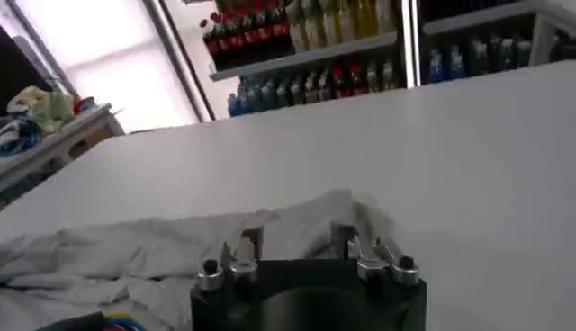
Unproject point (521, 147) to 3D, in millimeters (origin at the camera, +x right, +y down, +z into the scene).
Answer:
(272, -28, 349)

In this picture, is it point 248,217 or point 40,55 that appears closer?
point 248,217

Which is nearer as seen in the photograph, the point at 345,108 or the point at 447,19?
the point at 345,108

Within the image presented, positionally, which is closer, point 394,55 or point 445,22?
point 445,22

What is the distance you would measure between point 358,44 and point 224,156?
36.04 inches

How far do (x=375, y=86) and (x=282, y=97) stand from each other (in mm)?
443

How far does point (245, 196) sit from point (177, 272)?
13.8cm

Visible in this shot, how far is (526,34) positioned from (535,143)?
111.7cm

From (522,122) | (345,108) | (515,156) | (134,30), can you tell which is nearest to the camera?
(515,156)

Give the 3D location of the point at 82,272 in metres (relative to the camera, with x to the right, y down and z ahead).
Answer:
(-0.267, 0.130, 0.377)

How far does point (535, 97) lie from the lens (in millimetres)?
423

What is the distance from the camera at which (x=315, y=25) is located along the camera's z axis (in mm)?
1247

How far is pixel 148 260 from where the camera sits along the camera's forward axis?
0.364 meters

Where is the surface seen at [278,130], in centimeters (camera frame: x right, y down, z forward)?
(-2.4, -7.8, 57.5)

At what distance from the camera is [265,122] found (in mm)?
625

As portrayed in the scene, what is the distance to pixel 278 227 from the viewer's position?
34.1 cm

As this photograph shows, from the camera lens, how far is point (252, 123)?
0.641 metres

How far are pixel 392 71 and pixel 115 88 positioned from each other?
2.345 metres

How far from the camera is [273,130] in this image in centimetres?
58.2

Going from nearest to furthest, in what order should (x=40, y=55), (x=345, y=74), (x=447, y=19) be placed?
(x=447, y=19)
(x=345, y=74)
(x=40, y=55)

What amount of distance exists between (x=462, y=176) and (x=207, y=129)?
0.538 m

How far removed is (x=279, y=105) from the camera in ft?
5.024

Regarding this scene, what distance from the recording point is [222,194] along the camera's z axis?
0.449m
